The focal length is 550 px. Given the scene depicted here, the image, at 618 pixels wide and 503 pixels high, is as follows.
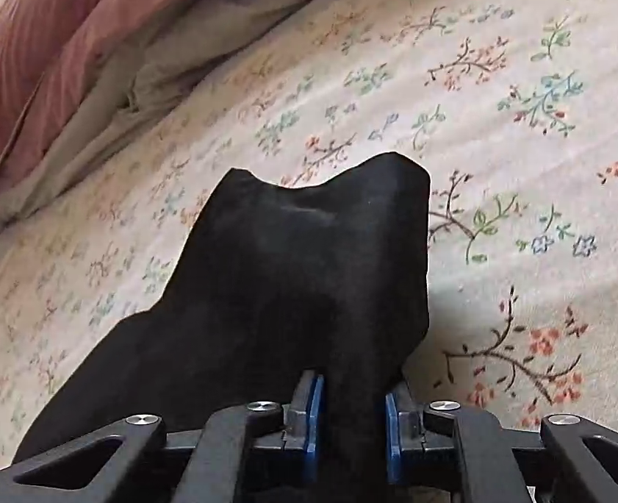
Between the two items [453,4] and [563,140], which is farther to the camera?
[453,4]

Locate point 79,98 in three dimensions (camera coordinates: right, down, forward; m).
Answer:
(-0.335, -0.219, 0.724)

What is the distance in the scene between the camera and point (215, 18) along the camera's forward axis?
59.3 centimetres

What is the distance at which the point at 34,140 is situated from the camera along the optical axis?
827 mm

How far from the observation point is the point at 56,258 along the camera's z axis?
61.9 centimetres

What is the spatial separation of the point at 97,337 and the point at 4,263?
1.813 feet

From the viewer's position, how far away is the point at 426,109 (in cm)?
29.4

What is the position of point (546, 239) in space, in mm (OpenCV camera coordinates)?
(88, -5, 191)

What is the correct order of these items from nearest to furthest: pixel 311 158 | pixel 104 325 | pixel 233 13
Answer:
pixel 311 158 < pixel 104 325 < pixel 233 13

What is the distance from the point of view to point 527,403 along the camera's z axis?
159 millimetres

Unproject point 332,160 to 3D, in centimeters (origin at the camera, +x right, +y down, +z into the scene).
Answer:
(1.4, -5.4, 32.6)

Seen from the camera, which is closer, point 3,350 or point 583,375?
point 583,375

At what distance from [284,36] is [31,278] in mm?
436

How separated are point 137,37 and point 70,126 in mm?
202

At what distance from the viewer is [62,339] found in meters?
0.463

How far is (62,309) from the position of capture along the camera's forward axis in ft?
1.663

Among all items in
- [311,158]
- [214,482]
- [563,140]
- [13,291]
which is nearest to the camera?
[214,482]

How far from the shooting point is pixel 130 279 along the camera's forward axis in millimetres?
428

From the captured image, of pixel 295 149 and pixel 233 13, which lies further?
pixel 233 13

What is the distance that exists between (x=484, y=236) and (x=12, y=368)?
52.5 centimetres

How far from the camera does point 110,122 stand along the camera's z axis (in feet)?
2.396

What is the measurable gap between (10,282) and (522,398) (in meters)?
0.755

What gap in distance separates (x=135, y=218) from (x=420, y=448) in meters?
0.453
